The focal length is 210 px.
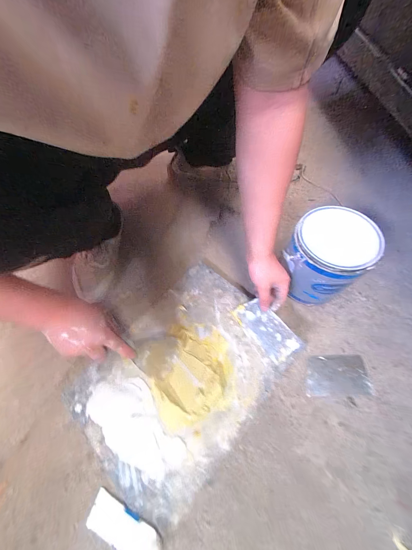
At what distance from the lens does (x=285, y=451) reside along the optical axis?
0.394m

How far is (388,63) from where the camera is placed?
1.701ft

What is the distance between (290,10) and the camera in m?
0.198

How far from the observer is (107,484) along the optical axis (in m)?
0.386

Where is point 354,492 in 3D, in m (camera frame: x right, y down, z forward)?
(0.258, 0.378, 0.368)

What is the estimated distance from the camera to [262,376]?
0.442 m

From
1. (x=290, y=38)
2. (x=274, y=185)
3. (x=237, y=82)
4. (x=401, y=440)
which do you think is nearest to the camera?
(x=290, y=38)

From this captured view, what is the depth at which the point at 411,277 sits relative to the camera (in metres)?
0.539

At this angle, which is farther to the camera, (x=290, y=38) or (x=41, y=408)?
(x=41, y=408)

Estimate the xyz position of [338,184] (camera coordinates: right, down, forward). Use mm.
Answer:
(462, -314, 735)

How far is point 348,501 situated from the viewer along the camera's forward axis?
14.35 inches

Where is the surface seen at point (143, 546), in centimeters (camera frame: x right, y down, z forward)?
(-9.9, 42.6, 33.3)

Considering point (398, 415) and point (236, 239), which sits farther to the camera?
point (236, 239)

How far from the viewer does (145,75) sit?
17.0 centimetres

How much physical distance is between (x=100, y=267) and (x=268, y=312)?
0.403 meters

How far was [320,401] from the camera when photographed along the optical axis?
1.395 ft

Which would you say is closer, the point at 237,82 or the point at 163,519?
the point at 237,82

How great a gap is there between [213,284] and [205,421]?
289 mm

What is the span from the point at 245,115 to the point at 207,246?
0.331 m

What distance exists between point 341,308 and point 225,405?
0.343 meters

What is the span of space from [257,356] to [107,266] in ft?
1.340

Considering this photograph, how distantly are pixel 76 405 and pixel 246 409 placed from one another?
1.155ft

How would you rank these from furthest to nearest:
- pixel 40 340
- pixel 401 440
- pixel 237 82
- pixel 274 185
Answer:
pixel 40 340 > pixel 401 440 > pixel 274 185 > pixel 237 82
